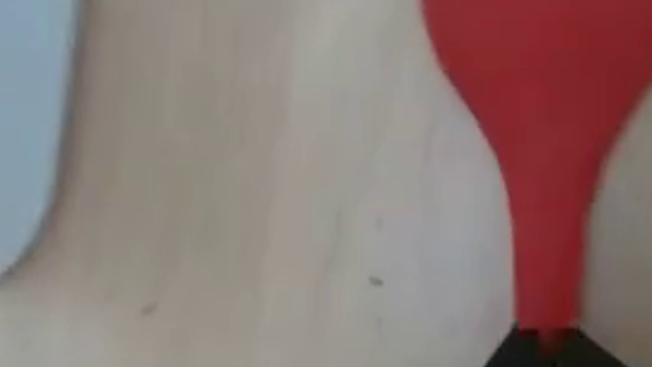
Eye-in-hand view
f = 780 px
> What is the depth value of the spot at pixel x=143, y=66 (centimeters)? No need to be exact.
The spot at pixel x=143, y=66 sits about 15 centimeters away.
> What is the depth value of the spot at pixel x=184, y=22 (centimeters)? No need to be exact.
The spot at pixel x=184, y=22 sits about 14 centimeters away.
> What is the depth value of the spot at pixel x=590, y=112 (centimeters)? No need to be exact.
The spot at pixel x=590, y=112 sits about 11 centimeters away.
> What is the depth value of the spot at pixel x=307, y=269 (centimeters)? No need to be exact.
The spot at pixel x=307, y=269 sits about 13 centimeters away.
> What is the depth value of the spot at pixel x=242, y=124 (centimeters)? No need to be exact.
The spot at pixel x=242, y=124 sits about 14 centimeters away.
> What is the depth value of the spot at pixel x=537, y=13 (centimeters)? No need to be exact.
The spot at pixel x=537, y=13 sits about 11 centimeters away.
